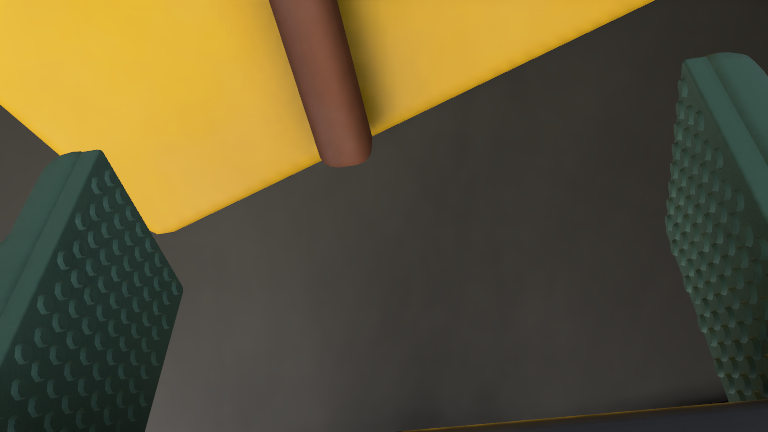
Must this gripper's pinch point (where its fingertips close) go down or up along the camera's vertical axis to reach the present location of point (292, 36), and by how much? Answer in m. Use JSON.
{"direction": "up", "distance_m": 0.046}

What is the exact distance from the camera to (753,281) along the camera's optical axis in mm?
93

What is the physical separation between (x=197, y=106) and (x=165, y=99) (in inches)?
0.41

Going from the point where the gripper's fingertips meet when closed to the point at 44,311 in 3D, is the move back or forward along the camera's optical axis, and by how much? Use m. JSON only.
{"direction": "back", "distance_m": 0.028}

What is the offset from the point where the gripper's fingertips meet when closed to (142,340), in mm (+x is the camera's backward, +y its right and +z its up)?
(1, -45, -27)

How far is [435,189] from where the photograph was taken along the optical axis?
11.98 inches

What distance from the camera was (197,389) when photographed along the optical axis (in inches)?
16.17

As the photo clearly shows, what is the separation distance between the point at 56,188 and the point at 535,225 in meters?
0.23

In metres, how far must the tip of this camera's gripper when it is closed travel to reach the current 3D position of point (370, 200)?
0.18

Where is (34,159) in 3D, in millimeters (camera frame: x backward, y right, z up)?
(-295, -141, 23)

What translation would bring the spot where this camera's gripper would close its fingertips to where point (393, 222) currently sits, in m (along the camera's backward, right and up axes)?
(-0.187, 0.002, -0.007)

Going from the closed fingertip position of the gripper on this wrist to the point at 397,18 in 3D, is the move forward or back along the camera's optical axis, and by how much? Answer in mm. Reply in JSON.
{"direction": "forward", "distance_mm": 88}

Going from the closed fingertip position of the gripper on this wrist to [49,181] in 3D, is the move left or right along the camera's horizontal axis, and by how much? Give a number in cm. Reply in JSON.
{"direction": "left", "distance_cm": 5.7}

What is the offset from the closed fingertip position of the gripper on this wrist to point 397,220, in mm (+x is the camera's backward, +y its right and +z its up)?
(-186, 4, -7)

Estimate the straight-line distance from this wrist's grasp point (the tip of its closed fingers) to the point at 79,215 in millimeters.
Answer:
53

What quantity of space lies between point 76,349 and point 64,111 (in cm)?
15.7

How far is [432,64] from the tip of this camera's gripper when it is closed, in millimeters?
109

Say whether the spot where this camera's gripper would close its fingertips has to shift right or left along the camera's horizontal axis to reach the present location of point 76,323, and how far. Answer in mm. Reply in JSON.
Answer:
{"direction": "left", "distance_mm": 49}

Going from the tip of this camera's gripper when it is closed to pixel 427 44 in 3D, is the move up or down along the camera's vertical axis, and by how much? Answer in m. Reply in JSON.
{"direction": "up", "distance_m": 0.048}

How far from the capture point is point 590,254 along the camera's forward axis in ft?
1.08
